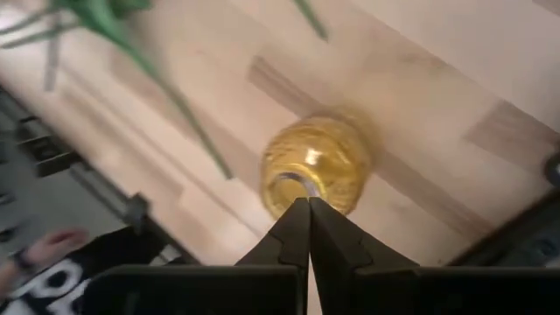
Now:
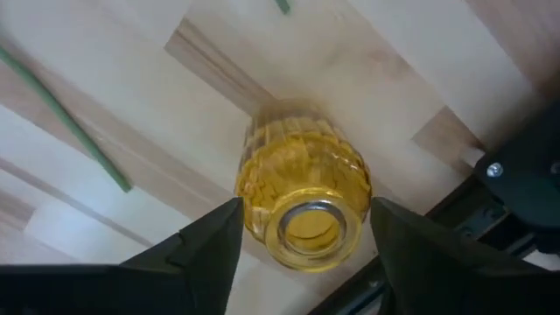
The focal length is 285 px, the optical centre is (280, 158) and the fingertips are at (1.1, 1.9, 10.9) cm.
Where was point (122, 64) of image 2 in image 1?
[223, 92]
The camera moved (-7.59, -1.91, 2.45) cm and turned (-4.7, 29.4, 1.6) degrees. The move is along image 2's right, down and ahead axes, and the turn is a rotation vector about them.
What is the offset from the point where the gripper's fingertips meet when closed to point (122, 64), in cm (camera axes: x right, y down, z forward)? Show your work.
In image 1: (223, 92)
Lens distortion: small
With the camera's turn undone = (223, 92) rotated by (4.7, -29.4, -1.6) degrees = (27, 47)
Disparity in x = 27 − 122 = -95 px
Pixels from centre = 27 − 280 = -253 px
Depth = (focal length × move right − pixels from centre × move ahead) / disparity = (285 × (-7.59) − (-253) × 2.45) / (-95) = (-2163.15 − (-619.85)) / (-95) = -1543.3 / (-95) = 16.2 cm
Right of the camera = (x − centre x) × depth / focal length = (122 − 280) × 16.2 / 285 = -9.0 cm
Down from the camera = (y − centre y) × depth / focal length = (64 − 158) × 16.2 / 285 = -5.3 cm
From the fingertips = (right, down, depth) − fingertips = (-9.0, -5.3, 16.2) − (1.1, 1.9, 10.9) = (-10.1, -7.2, 5.3) cm
Between the fingers? no
